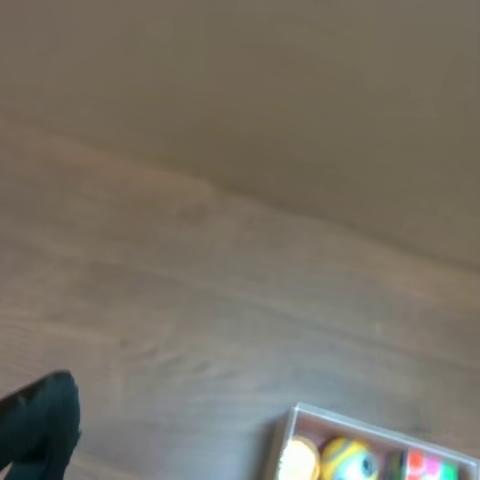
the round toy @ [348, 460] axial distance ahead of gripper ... 9 inches
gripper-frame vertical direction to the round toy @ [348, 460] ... Down
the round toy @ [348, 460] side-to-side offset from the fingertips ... Right by 2 inches
